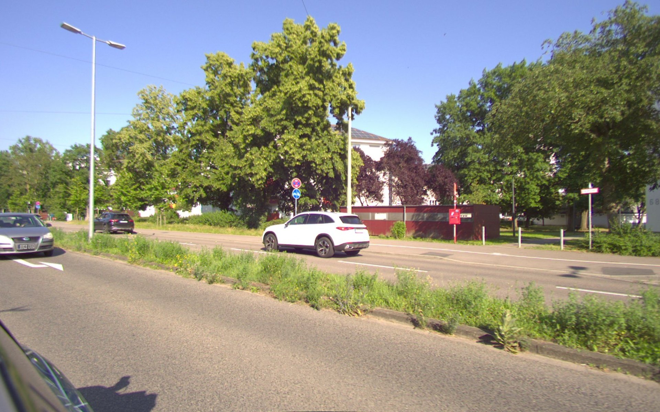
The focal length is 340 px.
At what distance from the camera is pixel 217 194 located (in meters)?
37.0

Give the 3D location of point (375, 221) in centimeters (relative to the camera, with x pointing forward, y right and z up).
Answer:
(1216, 179, -58)

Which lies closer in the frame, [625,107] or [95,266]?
[95,266]

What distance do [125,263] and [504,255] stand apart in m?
12.9

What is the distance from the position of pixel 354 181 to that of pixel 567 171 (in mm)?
33447

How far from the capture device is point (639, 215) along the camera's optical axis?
58.4m

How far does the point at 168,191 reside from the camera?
33.3 meters

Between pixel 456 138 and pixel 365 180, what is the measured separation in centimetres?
2154

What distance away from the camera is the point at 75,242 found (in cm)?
1438

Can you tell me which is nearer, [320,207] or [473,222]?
[473,222]

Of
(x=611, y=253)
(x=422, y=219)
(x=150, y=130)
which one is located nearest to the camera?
(x=611, y=253)

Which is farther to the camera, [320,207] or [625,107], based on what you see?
[320,207]

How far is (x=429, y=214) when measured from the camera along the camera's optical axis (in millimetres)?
22972

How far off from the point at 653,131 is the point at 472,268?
41.8 ft

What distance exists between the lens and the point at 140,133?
44.6m

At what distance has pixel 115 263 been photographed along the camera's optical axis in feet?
31.6

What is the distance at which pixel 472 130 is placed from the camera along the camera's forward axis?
49.5m

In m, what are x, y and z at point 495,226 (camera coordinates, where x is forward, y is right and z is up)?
(23.61, 11.73, -1.45)

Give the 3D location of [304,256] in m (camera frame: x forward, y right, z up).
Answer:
(12.57, -0.76, -1.85)

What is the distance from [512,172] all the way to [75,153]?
7138cm

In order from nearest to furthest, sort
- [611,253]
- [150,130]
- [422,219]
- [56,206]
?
[611,253] < [422,219] < [150,130] < [56,206]

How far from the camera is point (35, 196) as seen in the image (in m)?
76.1

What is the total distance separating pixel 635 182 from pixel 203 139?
109 feet
